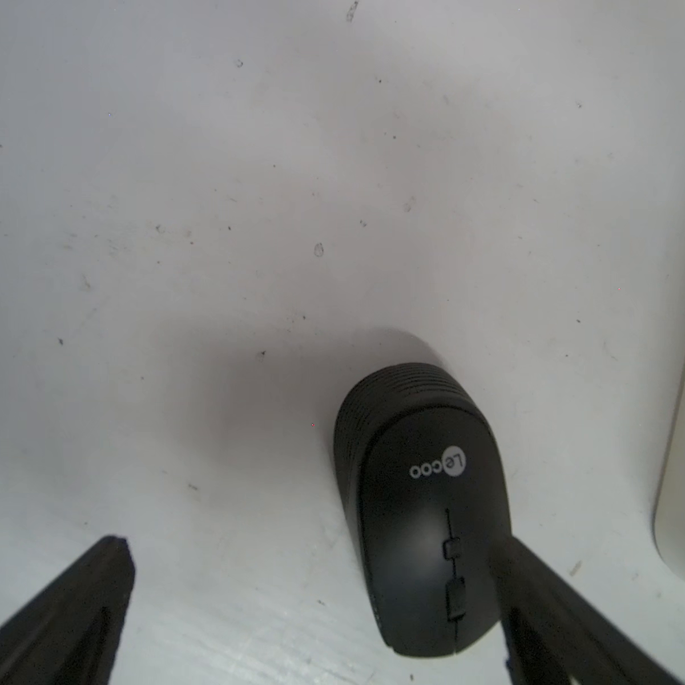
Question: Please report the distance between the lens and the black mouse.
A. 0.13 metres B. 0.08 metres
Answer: A.

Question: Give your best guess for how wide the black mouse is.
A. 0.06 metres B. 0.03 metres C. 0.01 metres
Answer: A.

